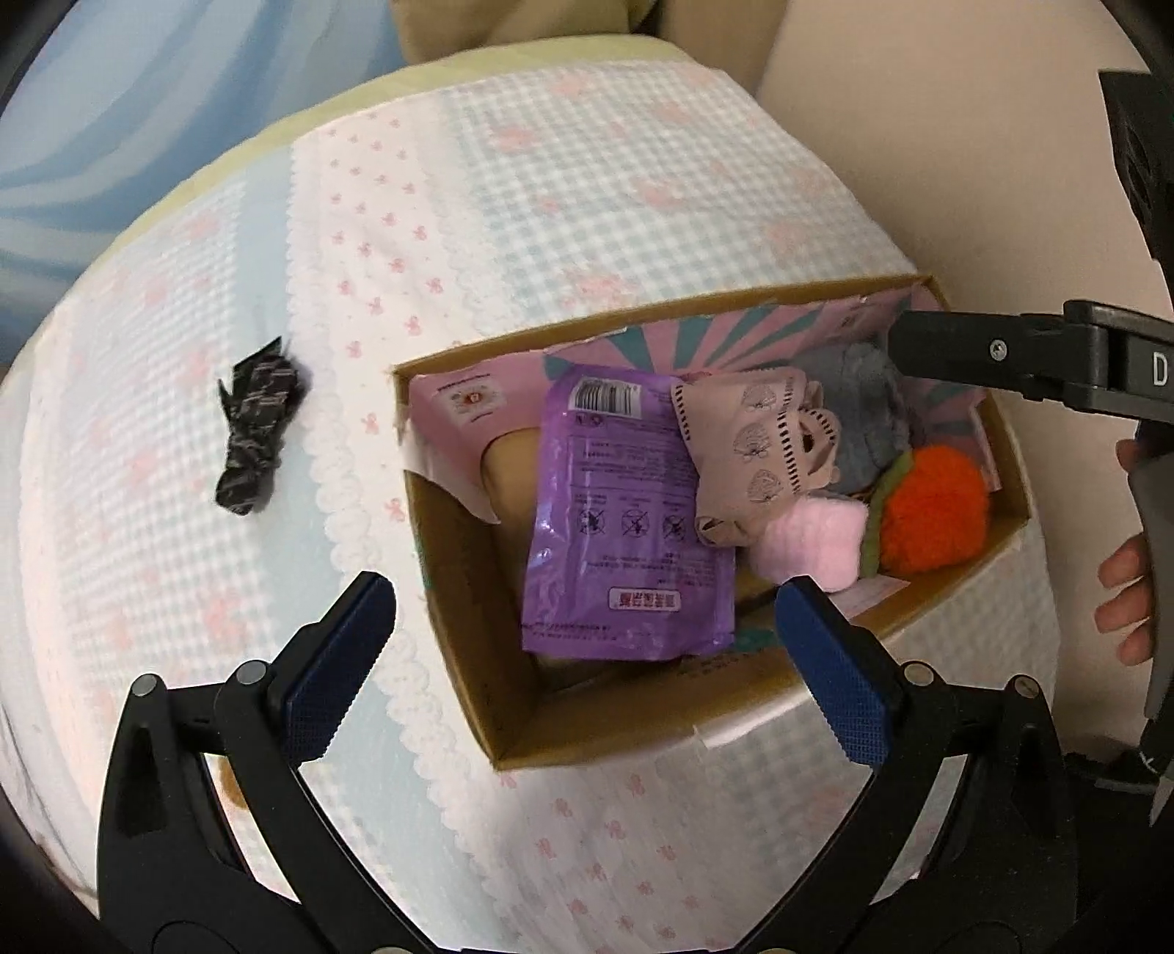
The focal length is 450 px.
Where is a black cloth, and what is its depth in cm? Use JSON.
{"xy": [266, 392], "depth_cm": 23.1}
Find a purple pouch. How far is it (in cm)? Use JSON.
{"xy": [621, 577], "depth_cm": 17.0}
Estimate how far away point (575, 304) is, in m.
0.266
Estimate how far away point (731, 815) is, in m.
0.185
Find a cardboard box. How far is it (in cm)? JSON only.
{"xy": [523, 723], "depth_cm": 15.7}
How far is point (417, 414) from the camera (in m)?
0.149
